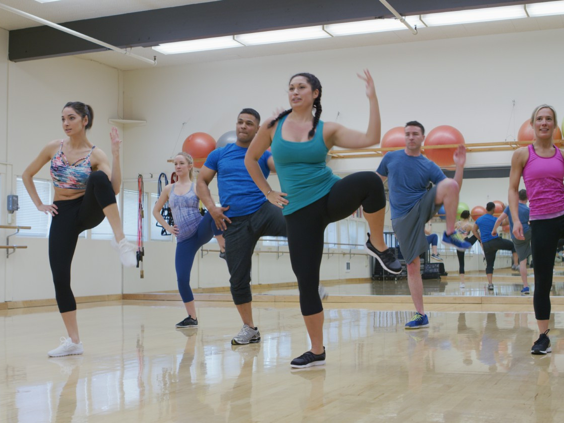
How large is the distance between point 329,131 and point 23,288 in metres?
7.86

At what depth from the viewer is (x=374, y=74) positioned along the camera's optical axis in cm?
995

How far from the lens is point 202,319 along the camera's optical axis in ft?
20.8

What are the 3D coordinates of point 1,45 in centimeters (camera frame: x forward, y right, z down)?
(955, -417, -247)

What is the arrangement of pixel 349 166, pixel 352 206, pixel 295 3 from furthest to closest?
pixel 349 166
pixel 295 3
pixel 352 206

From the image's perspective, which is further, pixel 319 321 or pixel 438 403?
pixel 319 321

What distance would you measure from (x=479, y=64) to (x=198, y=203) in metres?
5.78

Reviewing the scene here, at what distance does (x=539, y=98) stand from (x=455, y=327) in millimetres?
5104

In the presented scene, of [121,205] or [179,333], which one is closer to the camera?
[179,333]

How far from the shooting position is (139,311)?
7824 millimetres

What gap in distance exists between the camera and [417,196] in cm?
508

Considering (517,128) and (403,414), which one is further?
(517,128)

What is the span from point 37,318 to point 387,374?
5211 mm

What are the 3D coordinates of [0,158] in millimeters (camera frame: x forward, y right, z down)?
(9353, -4107, -771)

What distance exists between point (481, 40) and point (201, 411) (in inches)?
332

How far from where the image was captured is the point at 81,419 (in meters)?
2.17

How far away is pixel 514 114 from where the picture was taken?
905 centimetres

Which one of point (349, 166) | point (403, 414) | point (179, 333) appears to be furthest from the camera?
point (349, 166)

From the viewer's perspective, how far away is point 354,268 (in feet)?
32.8

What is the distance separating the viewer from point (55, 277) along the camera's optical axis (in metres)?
3.86

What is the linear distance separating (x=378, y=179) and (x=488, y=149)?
6.71 m

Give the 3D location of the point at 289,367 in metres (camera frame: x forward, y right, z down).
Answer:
(3.22, 0.04, 0.79)

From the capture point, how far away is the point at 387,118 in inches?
385
